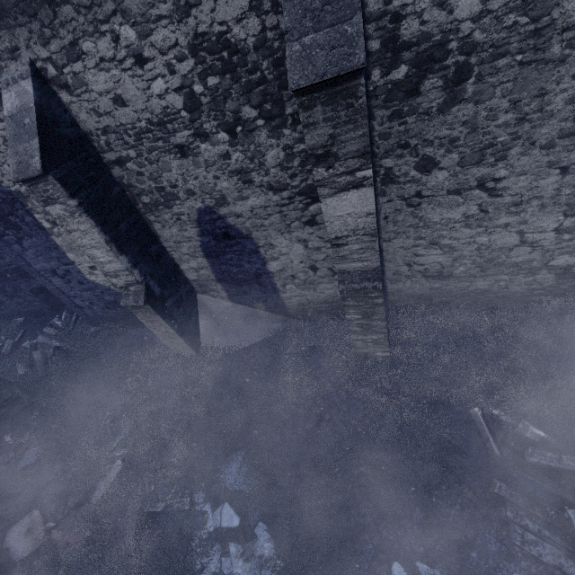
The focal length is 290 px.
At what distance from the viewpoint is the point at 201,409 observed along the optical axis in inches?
225

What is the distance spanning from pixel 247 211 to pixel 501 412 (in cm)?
502

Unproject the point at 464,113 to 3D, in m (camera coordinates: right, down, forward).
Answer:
(2.12, -2.09, 3.45)

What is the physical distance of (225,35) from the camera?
3.35 metres

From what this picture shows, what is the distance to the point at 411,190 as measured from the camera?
166 inches

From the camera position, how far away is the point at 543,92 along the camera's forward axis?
3.18 metres

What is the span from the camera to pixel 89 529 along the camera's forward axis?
15.3ft

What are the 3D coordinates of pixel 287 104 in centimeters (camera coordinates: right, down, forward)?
(-1, -237, 373)

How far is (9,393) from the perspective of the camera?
6.82 metres

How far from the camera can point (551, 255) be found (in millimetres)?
4531

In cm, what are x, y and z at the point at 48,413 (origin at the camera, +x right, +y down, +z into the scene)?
(-576, 305, 694)

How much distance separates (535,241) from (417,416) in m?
3.26

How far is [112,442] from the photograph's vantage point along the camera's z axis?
5781 millimetres

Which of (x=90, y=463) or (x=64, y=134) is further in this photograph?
(x=90, y=463)

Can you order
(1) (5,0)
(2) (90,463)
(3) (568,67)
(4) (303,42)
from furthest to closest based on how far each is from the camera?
(2) (90,463) → (1) (5,0) → (3) (568,67) → (4) (303,42)

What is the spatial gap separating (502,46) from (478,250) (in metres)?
2.71

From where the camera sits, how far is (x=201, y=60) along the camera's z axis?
3.57 meters

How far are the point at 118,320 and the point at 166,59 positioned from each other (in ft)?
23.8

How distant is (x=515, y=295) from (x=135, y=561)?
7.56 m

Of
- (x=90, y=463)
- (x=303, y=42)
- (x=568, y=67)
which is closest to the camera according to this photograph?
(x=303, y=42)

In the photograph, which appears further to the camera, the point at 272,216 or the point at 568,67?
the point at 272,216

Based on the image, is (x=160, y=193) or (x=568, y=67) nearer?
(x=568, y=67)

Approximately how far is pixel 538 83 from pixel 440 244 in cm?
224
